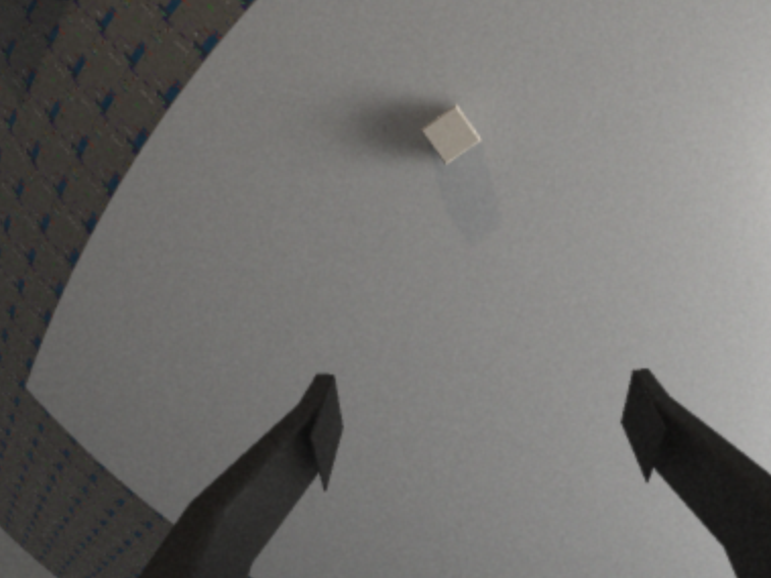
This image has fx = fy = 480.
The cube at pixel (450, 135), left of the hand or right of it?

left

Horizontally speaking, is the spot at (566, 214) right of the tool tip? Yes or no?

yes

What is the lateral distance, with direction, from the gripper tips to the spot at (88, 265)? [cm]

left 37.7 cm

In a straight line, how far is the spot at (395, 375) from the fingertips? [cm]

around 27.8 cm

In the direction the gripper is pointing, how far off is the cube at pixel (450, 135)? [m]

around 0.202 m

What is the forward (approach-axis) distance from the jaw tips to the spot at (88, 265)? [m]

around 0.237 m

